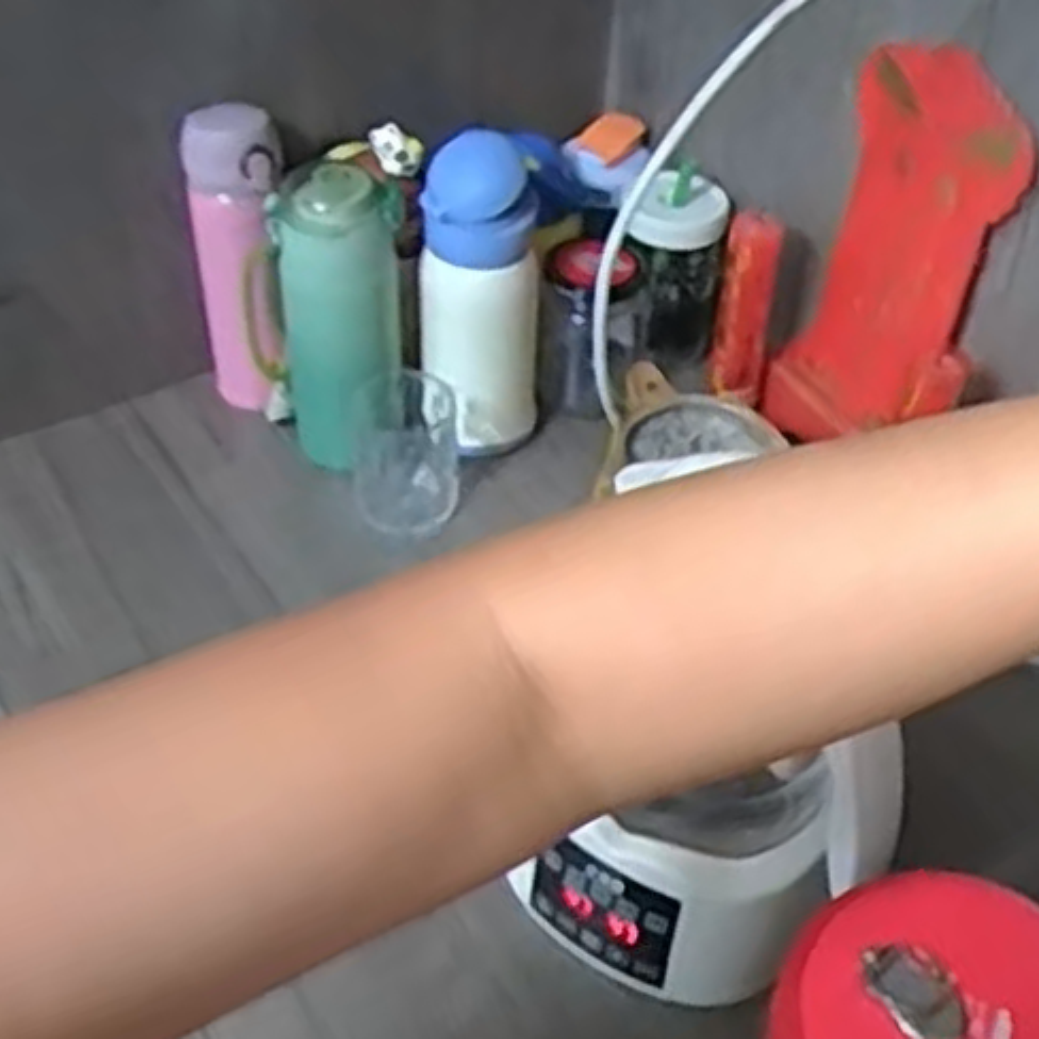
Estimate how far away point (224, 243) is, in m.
0.893
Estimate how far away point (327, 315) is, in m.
0.854
